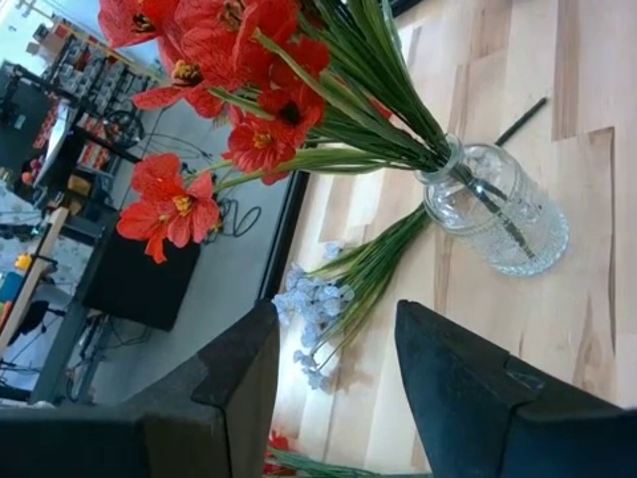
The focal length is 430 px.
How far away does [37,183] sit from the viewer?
2.862 metres

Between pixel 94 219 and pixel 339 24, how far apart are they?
10.864ft

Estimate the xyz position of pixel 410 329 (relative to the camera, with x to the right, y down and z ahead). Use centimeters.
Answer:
(2.0, 2.0, 9.4)

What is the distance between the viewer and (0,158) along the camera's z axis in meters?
2.630

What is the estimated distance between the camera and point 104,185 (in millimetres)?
3549

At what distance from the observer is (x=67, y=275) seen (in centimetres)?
284.6

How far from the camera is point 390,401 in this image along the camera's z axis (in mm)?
365

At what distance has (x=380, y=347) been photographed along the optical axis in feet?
1.299

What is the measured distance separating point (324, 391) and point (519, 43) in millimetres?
388

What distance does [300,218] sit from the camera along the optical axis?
0.576m

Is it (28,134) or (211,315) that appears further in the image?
(28,134)

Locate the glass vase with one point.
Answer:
(496, 209)

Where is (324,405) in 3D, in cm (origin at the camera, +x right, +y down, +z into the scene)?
(0.5, 16.2, 41.6)

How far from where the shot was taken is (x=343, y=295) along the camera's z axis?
41.8 centimetres

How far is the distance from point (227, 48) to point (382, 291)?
334mm

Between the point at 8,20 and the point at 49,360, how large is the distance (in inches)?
161.70

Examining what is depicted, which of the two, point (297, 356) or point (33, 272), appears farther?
point (33, 272)

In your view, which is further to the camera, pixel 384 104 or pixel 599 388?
pixel 599 388

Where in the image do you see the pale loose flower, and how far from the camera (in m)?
(316, 308), 0.435 m
